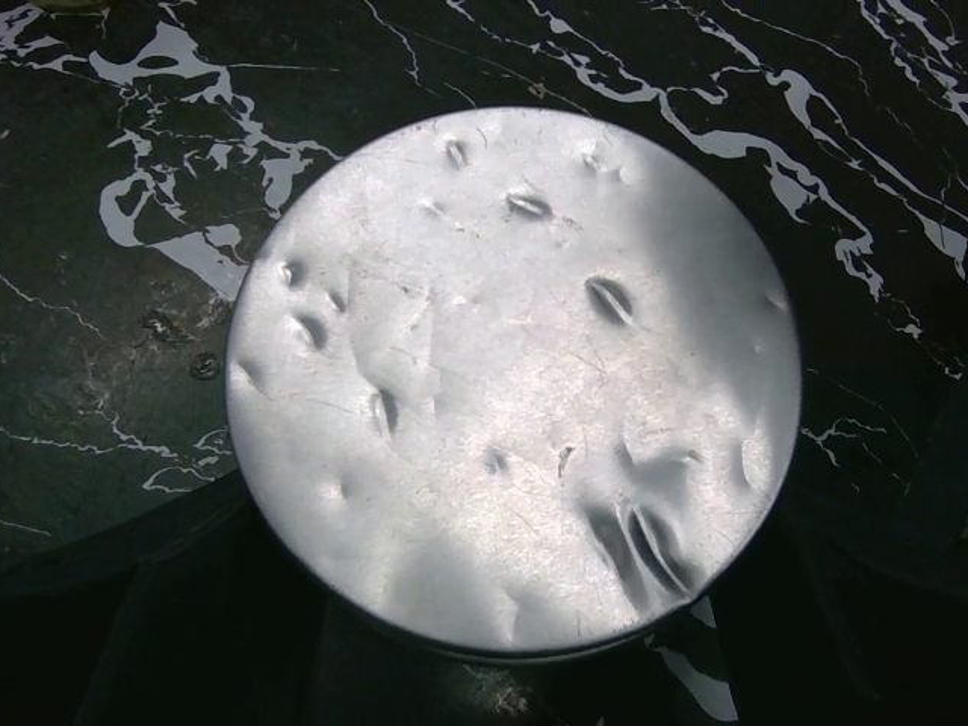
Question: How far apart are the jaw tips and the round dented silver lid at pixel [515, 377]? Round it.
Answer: 6 centimetres

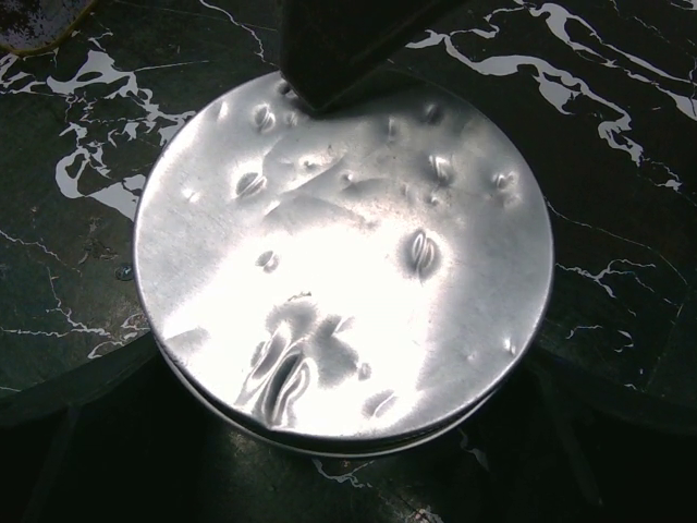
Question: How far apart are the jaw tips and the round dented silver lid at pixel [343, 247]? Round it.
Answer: 6 centimetres

